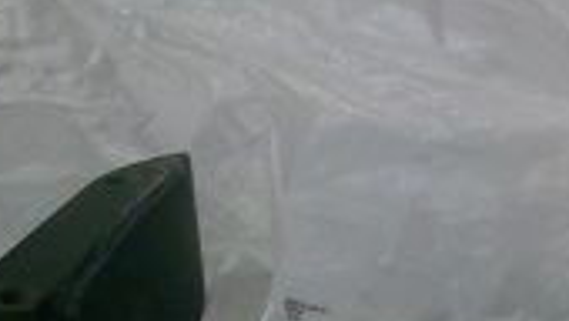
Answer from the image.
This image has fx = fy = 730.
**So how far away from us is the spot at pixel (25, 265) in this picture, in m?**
0.073

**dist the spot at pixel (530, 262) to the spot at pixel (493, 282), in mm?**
11

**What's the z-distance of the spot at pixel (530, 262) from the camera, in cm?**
18.3

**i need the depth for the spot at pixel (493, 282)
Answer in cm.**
18.3

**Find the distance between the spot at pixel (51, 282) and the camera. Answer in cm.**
7.0

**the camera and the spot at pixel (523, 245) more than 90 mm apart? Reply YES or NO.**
YES

